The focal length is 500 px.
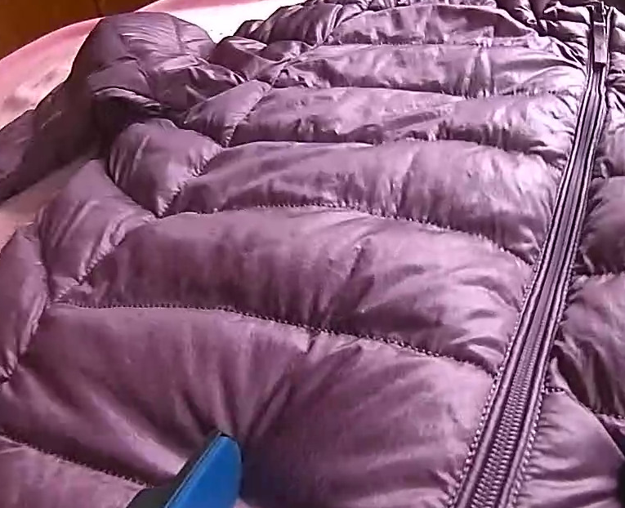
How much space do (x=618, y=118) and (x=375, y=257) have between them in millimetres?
120

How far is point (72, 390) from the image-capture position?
0.13 m

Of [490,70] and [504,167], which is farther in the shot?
[490,70]

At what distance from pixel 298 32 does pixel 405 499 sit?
9.59 inches

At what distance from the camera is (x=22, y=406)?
134 millimetres

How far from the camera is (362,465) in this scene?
0.318 ft

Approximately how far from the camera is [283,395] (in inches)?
4.51

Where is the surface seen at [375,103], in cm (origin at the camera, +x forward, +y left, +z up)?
(19.4, -2.3, 6.0)

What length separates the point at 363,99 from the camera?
198 millimetres

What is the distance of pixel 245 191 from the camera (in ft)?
0.55

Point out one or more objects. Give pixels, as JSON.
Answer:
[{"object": "purple quilted puffer jacket", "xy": [433, 264]}]

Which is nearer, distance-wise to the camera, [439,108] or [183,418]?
[183,418]

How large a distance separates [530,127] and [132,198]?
15.4 cm

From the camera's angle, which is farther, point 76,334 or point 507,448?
point 76,334

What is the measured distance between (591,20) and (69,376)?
0.962ft

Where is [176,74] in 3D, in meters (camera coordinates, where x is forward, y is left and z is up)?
(0.240, 0.073, 0.091)

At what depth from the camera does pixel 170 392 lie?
4.83 inches

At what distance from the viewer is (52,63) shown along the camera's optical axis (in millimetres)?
550
